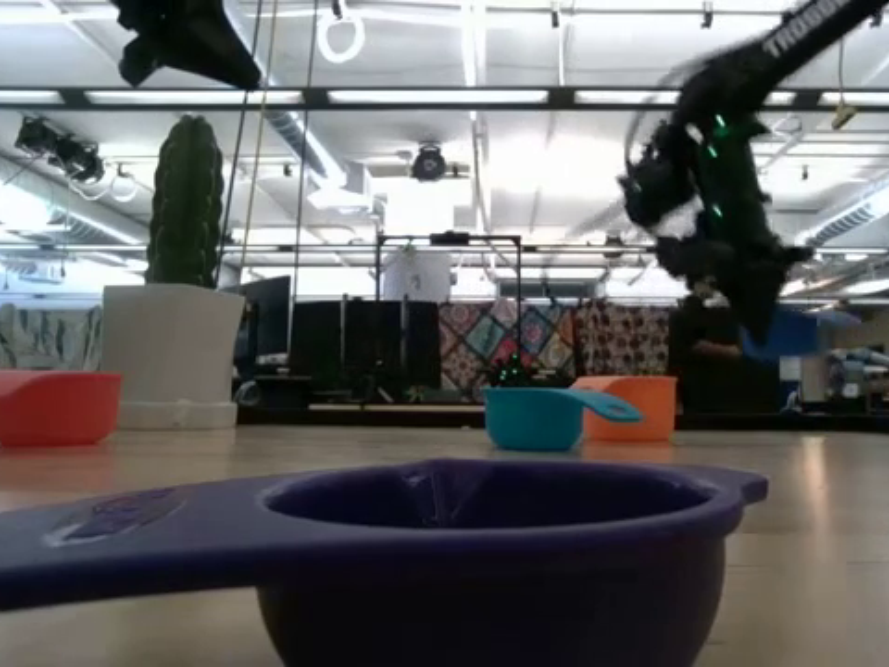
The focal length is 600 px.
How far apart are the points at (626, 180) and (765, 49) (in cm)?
17.4
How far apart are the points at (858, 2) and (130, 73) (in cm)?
63.6
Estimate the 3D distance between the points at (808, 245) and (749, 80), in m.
0.175
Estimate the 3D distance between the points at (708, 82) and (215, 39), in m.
0.446
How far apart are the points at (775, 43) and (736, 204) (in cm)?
15.3
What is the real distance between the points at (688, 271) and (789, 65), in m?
0.229
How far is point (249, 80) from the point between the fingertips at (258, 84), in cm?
1.3
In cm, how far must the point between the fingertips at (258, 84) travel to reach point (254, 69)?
1.5
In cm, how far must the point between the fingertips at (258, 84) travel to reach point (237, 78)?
1.7
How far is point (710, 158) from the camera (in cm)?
59.2
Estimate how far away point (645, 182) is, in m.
0.636
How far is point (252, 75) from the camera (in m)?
0.513
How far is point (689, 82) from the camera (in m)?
0.603
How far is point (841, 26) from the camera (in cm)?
54.7
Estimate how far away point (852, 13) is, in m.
0.535
